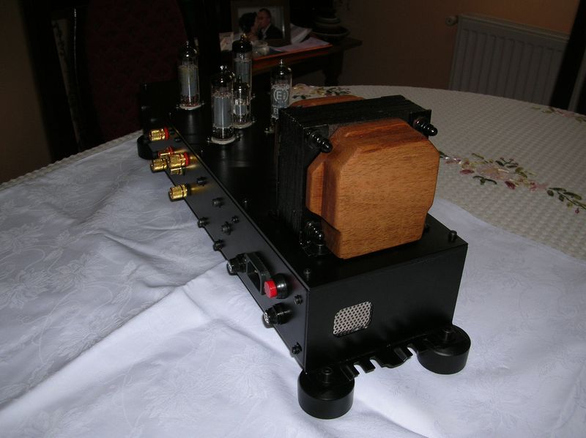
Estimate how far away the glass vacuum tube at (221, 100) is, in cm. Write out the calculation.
Endpoints: (223, 65), (222, 144)
True size ≈ 7.6 cm
Apparent size = sqrt((223 - 222)^2 + (144 - 65)^2) = 79 px
Focal length ≈ 590 px
Depth = focal length * true size / apparent size = 590 * 7.6 / 79 = 56.8 cm
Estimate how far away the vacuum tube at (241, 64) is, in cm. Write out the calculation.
Endpoints: (241, 34), (250, 93)
True size ≈ 6.7 cm
Apparent size = sqrt((250 - 241)^2 + (93 - 34)^2) = 60 px
Depth = focal length * true size / apparent size = 590 * 6.7 / 60 = 65.9 cm
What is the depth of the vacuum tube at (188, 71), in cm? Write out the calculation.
Endpoints: (187, 40), (190, 110)
True size ≈ 7.6 cm
Apparent size = sqrt((190 - 187)^2 + (110 - 40)^2) = 70 px
Depth = focal length * true size / apparent size = 590 * 7.6 / 70 = 64.1 cm
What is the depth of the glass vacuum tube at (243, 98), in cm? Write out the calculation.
Endpoints: (239, 76), (243, 128)
True size ≈ 5.3 cm
Apparent size = sqrt((243 - 239)^2 + (128 - 76)^2) = 52 px
Depth = focal length * true size / apparent size = 590 * 5.3 / 52 = 60.1 cm
